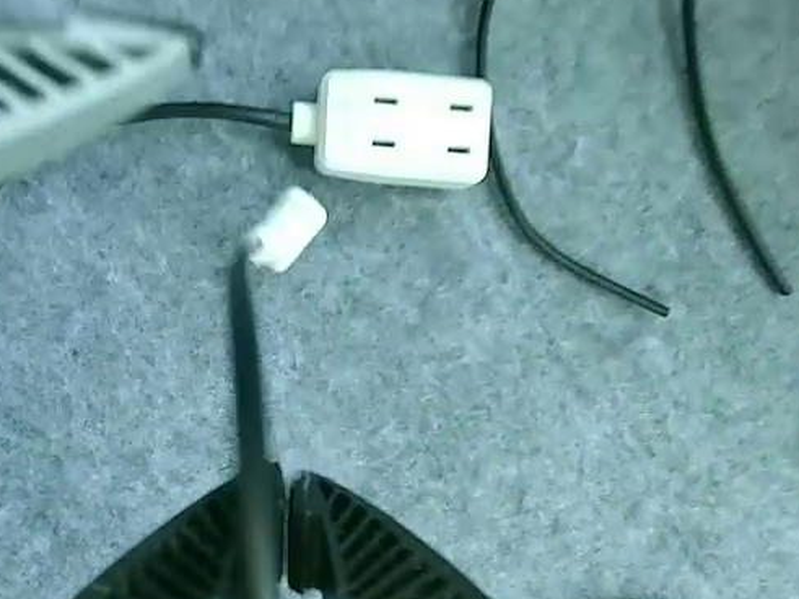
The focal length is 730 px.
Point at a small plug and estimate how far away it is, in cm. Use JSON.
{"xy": [288, 228], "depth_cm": 21.7}
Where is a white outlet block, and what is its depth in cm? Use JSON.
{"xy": [402, 127], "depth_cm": 20.7}
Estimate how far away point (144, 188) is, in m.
0.22
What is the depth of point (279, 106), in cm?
22.2
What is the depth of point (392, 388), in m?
0.24
